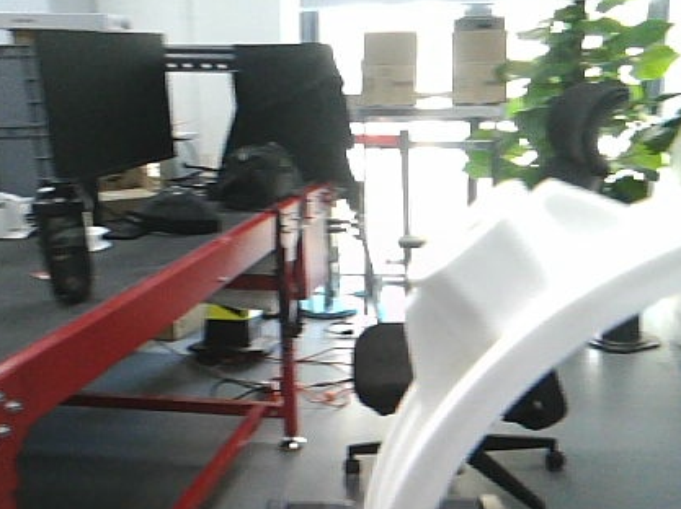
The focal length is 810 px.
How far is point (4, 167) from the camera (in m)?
2.310
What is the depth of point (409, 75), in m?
3.166
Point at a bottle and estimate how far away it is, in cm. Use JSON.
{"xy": [64, 240], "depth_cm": 139.7}
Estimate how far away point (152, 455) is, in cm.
245.0
